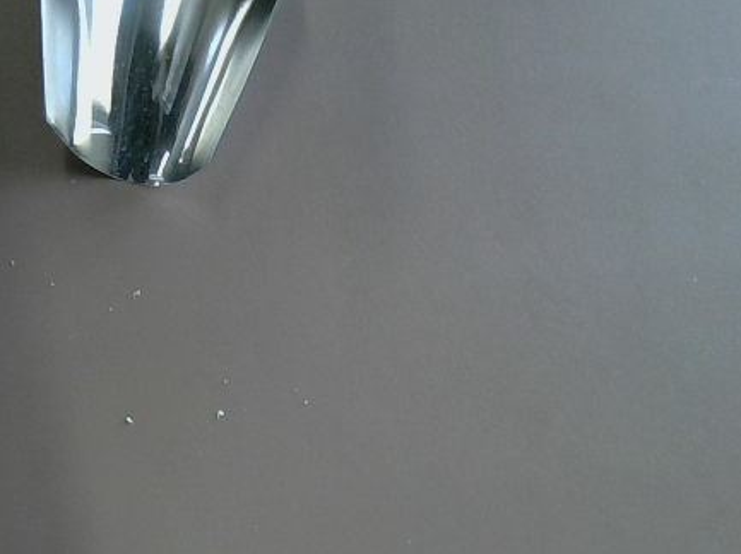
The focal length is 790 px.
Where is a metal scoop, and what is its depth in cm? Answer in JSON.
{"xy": [160, 58], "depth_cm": 31.3}
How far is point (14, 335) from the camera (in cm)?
33.9
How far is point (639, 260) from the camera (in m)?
0.355
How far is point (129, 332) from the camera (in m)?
0.342
